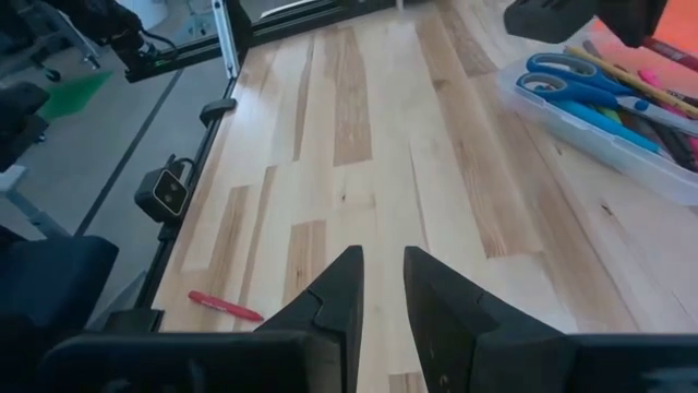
<question>I'd like the distance from the camera to pixel (x=640, y=75). Answer in m.</question>
<answer>0.340 m.</answer>
<question>Depth to pixel (x=503, y=286), please. Answer in m.</question>
<answer>0.268 m.</answer>
<question>Please tell me whether pixel (x=620, y=164) or pixel (x=62, y=213) is farther from the camera.</question>
<answer>Pixel (x=62, y=213).</answer>
<question>What is the depth value of pixel (x=104, y=163) in m?</question>
<answer>2.447 m.</answer>
